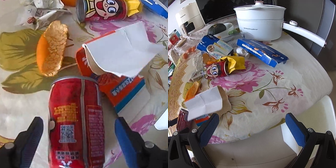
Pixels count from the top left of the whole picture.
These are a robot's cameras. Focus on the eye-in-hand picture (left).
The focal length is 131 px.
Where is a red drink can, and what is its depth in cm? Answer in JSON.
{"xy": [77, 129], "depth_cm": 9.3}
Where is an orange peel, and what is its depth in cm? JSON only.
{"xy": [52, 52], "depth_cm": 15.3}
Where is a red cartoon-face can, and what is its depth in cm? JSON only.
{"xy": [103, 8], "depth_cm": 18.8}
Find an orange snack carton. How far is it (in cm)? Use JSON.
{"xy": [127, 90], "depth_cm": 15.4}
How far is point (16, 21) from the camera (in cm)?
19.7
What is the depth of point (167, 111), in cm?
39.0
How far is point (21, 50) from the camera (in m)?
0.17
